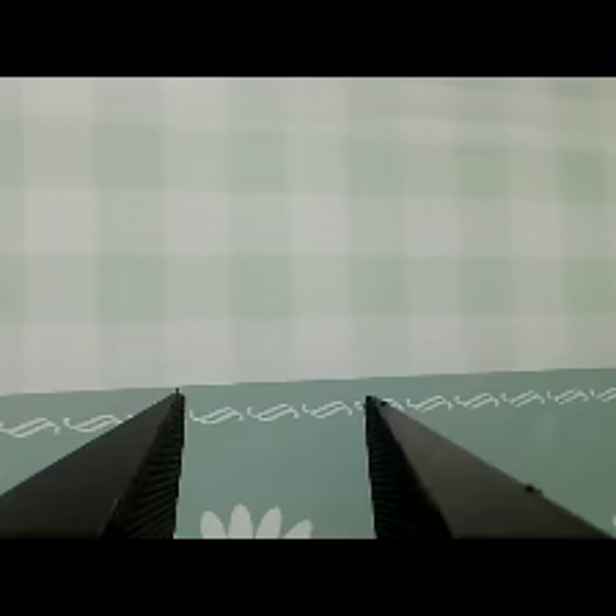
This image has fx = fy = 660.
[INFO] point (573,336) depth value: 45.8cm.
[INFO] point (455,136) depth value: 44.3cm.
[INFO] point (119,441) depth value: 9.6cm.
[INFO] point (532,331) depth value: 44.9cm.
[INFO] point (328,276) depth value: 41.3cm.
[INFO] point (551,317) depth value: 45.4cm.
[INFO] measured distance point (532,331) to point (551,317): 1.8cm.
